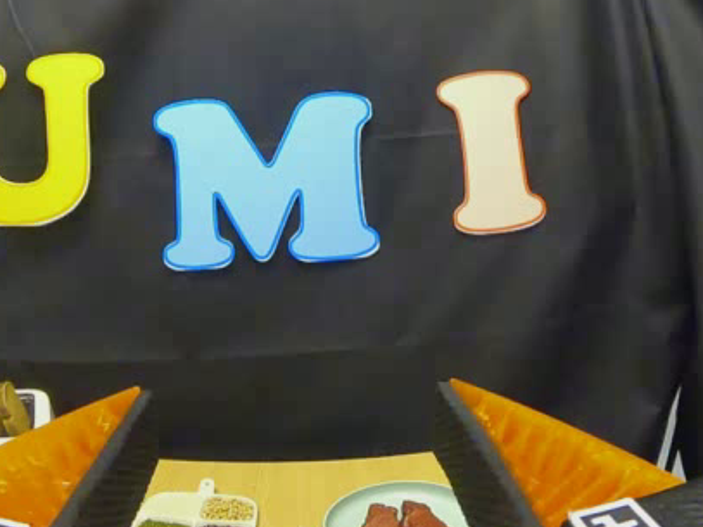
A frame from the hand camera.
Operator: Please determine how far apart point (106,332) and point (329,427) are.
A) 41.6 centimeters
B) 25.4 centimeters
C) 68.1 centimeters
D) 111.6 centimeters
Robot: A
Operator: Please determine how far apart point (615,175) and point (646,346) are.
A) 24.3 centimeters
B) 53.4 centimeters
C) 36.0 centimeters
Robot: C
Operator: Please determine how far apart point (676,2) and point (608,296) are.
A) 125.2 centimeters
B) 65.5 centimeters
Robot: B
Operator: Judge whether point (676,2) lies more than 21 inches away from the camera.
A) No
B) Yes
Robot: B
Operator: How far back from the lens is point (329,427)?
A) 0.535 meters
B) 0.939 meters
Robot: B
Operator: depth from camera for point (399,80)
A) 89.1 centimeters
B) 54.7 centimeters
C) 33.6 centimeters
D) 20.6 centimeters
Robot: A
